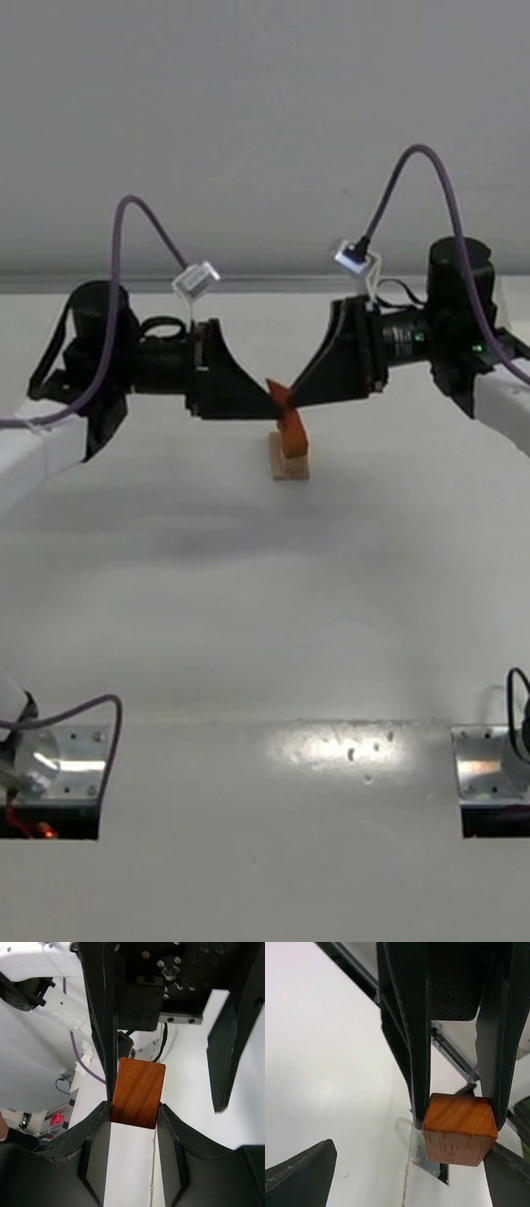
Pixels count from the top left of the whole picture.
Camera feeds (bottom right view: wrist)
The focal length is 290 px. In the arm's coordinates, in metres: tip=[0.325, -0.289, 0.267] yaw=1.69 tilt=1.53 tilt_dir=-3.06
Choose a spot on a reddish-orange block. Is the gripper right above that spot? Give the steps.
Reddish-orange block: at (459, 1127)
Where the gripper would land: (407, 1146)
Offset right in the picture: about -0.008 m (measured parallel to the ground, though from here the point appears right of the landing spot)
Offset up in the picture: about -0.010 m (measured parallel to the ground, though from here the point appears above the landing spot)
Picture right, in the arm's axes = (cos(yaw), sin(yaw)) = (cos(1.69), sin(1.69)) = (-0.119, 0.993)
Picture up, in the arm's axes = (-sin(yaw), cos(yaw)) = (-0.993, -0.119)
Move = offset right * picture right + offset up * picture up = -0.008 * (-0.119, 0.993) + (-0.010) * (-0.993, -0.119) = (0.011, -0.007) m
Target = tip + move = (0.325, -0.289) + (0.011, -0.007) = (0.336, -0.296) m
Length of the move = sqrt(0.011^2 + (-0.007)^2) = 0.013 m
Lined up (within 0.02 m)? 0.013 < 0.02, so yes
